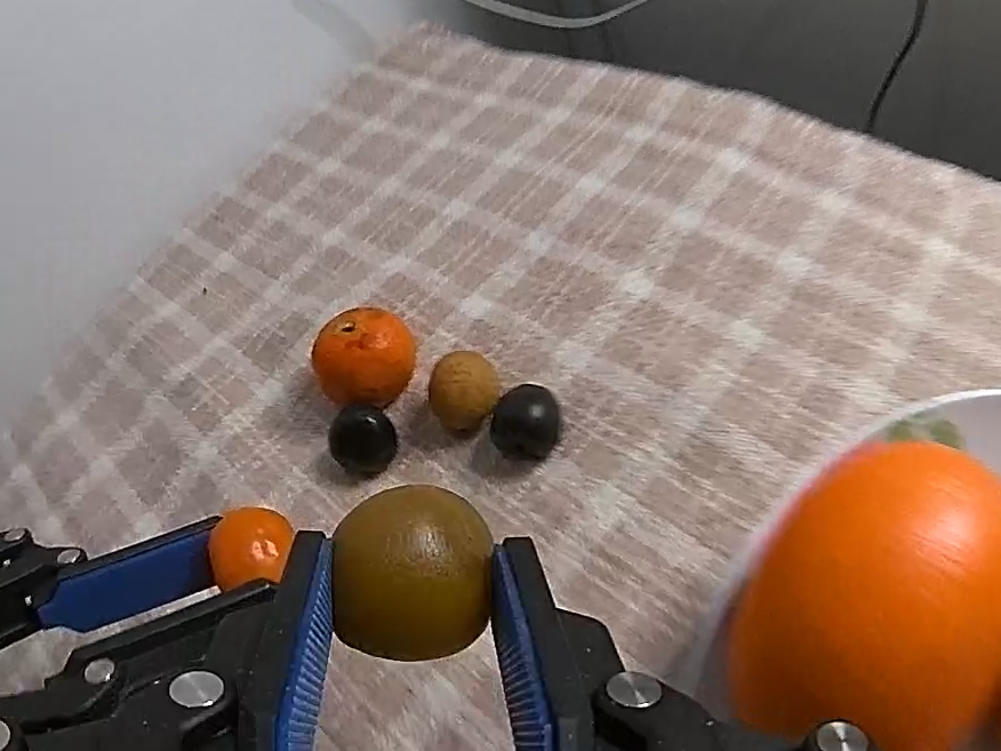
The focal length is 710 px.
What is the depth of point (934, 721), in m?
0.085
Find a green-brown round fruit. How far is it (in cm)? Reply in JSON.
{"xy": [409, 556], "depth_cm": 11.0}
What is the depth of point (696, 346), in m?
0.226
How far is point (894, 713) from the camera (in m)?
0.088
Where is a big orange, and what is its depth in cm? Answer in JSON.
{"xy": [886, 602], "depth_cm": 9.4}
